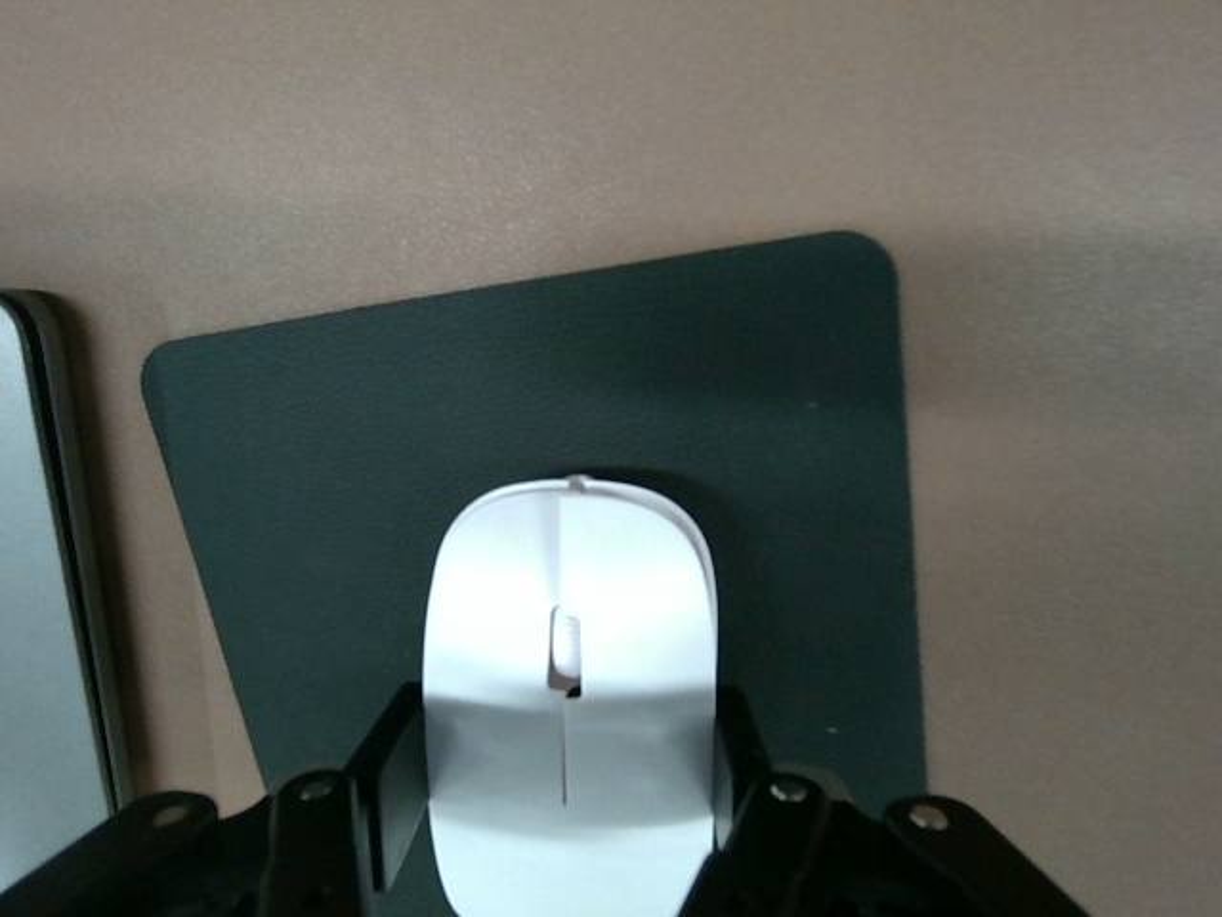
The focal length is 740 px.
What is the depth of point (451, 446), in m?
0.16
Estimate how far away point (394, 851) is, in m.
0.13
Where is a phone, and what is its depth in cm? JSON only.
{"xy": [65, 778], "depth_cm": 18.0}
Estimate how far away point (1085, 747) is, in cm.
16.1
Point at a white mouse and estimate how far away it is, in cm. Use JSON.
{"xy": [569, 625], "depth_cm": 14.0}
